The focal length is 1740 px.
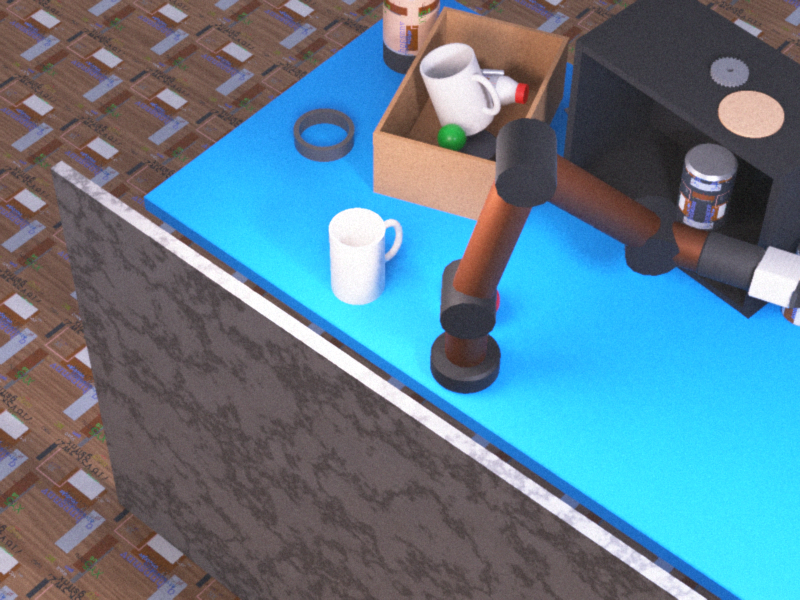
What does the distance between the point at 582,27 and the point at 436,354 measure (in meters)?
1.670

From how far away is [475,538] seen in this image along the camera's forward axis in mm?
2173

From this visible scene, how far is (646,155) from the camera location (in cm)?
260.1

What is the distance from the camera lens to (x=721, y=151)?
2.450 meters

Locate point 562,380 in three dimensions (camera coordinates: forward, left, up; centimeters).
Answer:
(233.4, -21.8, -10.8)

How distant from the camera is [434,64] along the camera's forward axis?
101.27 inches

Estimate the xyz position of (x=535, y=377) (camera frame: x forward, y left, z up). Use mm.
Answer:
(2337, -182, -104)

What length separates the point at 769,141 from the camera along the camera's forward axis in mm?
2241

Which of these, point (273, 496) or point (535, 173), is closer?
point (535, 173)

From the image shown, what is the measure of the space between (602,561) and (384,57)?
1.047 metres

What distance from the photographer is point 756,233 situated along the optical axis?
249.7 cm

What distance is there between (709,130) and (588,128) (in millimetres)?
288

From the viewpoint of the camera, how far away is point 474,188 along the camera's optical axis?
8.136 ft

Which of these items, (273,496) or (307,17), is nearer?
(273,496)

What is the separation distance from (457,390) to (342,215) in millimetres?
291

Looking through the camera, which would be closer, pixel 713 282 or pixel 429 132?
pixel 713 282

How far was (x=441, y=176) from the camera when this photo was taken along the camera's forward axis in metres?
2.487
